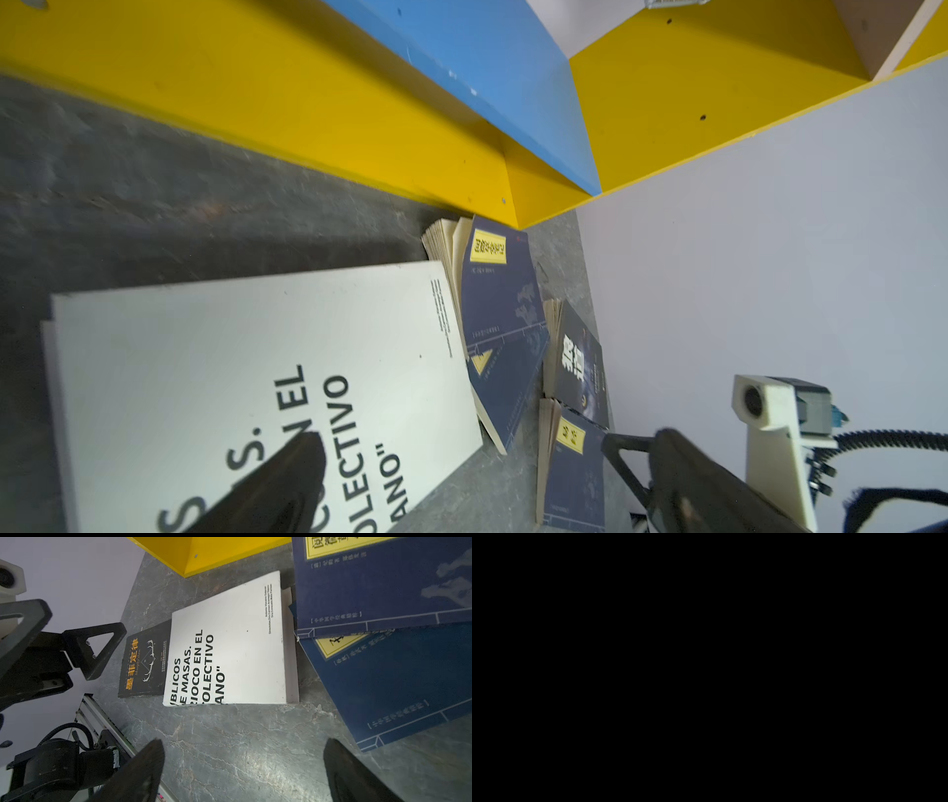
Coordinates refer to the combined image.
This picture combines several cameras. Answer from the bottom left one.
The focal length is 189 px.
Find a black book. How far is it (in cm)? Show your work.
Location: (142, 665)
Endpoints: (140, 696), (147, 628)
Apparent size = sqrt((147 - 140)^2 + (696 - 628)^2) = 68 px
Actual size: about 14.8 cm
Depth = focal length * actual size / apparent size = 189 * 14.8 / 68 = 41.1 cm
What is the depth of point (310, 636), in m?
0.212
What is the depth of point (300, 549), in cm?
22.5
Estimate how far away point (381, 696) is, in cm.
17.1
